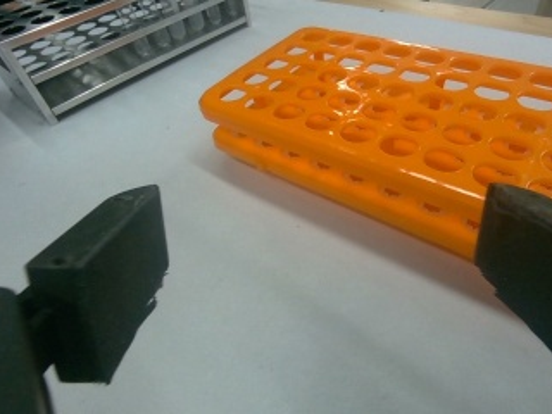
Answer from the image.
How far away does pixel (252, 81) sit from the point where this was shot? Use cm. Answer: ~28.3 cm
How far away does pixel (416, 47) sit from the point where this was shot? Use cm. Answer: ~24.3 cm
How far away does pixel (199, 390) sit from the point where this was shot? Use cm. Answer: ~16.1 cm
